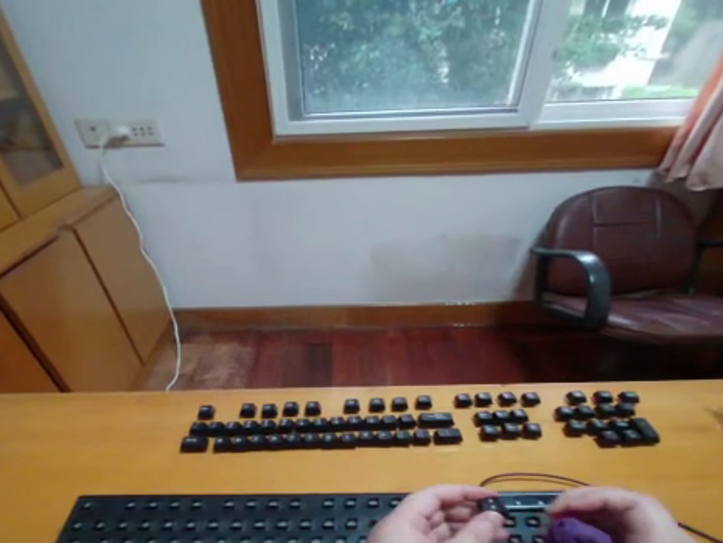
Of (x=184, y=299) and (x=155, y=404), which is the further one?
(x=184, y=299)

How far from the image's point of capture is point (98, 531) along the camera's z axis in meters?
0.326

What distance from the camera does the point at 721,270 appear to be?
1.613 metres

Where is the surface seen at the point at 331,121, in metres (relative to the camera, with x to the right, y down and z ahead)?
(-0.095, -0.535, 1.585)

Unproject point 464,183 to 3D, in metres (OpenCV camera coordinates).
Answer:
(0.322, -0.348, 1.763)

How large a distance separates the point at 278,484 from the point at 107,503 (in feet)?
0.499

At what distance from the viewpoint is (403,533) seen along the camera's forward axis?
0.260 m

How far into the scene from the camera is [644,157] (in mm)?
1732

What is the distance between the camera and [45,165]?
1.508 metres

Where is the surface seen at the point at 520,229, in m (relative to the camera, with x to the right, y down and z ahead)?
(0.536, -0.165, 1.827)

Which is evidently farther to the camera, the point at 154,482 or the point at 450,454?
the point at 450,454

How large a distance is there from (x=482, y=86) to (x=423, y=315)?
5881 millimetres

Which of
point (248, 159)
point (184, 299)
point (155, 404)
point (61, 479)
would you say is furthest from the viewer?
point (184, 299)

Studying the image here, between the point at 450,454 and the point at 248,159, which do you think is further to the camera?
the point at 248,159

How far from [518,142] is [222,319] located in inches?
50.56

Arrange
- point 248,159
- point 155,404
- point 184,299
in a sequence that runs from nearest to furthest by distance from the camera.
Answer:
point 155,404
point 248,159
point 184,299

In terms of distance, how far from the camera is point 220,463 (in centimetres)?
41.4

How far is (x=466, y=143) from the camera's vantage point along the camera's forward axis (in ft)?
5.478

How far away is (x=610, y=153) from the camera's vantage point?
1.719m

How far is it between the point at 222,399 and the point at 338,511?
8.87 inches

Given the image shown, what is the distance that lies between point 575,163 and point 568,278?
1.795ft

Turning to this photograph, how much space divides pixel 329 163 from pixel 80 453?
4.709ft

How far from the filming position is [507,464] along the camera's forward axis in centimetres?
42.9
